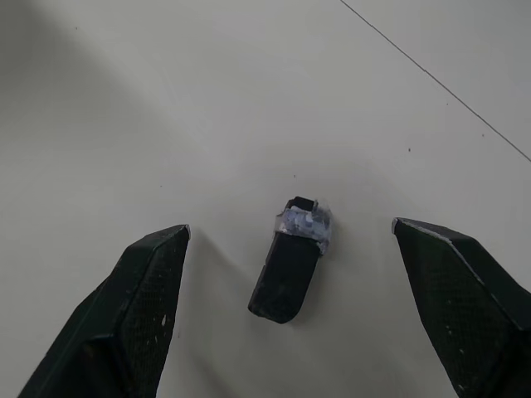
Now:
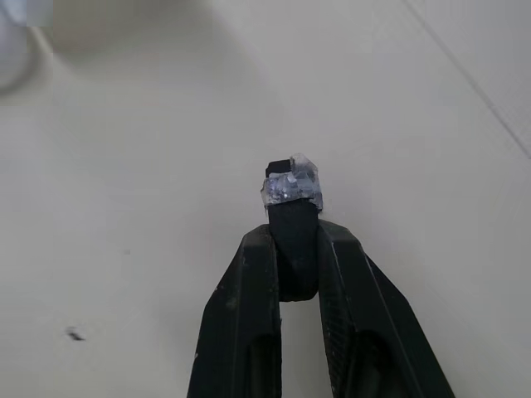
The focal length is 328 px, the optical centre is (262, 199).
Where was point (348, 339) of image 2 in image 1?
on the gripper
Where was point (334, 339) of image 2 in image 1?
on the gripper
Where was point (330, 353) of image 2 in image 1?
on the gripper
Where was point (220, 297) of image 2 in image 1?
on the gripper
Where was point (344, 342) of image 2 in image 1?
on the gripper
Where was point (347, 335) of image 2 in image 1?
on the gripper
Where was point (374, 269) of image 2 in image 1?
on the gripper
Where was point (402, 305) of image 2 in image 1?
on the gripper
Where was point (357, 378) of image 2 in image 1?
on the gripper
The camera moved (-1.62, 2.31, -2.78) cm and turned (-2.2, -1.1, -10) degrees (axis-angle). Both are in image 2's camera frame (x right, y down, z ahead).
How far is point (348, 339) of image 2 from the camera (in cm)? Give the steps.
Match in image 1: it moves with the camera, so can't triangulate
Depth by eye ~ 6.2 cm
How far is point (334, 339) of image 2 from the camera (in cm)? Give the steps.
Match in image 1: it moves with the camera, so can't triangulate
Depth by eye ~ 6.9 cm
